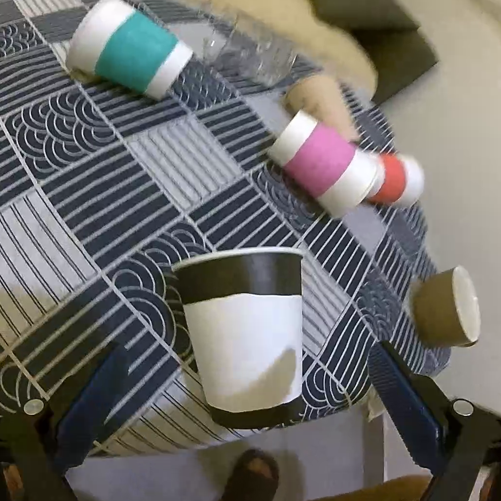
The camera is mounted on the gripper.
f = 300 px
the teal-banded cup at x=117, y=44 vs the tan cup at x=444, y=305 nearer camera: the teal-banded cup
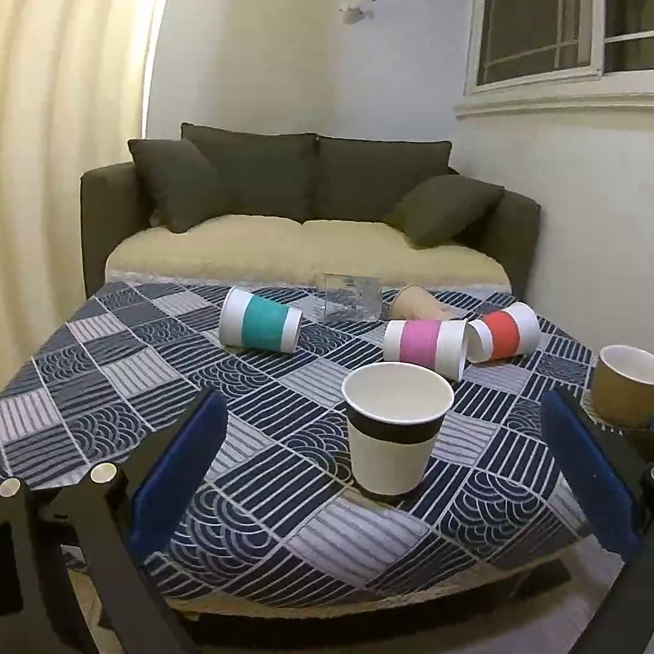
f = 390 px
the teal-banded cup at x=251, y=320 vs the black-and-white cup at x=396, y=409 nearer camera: the black-and-white cup
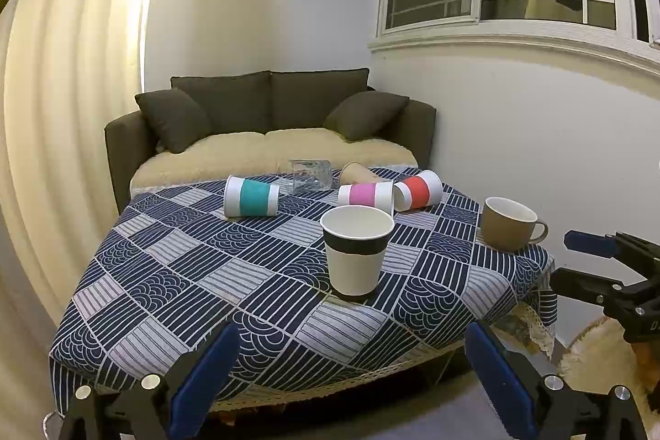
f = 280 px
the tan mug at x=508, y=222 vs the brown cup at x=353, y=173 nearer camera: the tan mug
